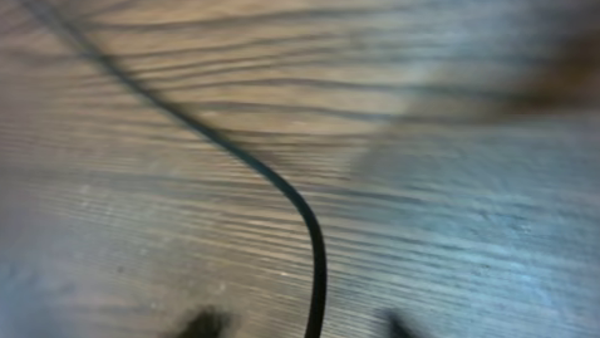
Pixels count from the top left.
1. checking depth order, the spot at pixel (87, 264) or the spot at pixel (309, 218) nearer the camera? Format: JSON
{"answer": "spot at pixel (309, 218)"}
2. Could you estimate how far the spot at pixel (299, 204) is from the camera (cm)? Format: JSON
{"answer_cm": 16.2}
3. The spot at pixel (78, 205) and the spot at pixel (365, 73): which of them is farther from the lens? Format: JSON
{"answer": "spot at pixel (78, 205)"}
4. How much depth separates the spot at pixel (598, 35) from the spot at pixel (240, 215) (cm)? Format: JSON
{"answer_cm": 8.3}
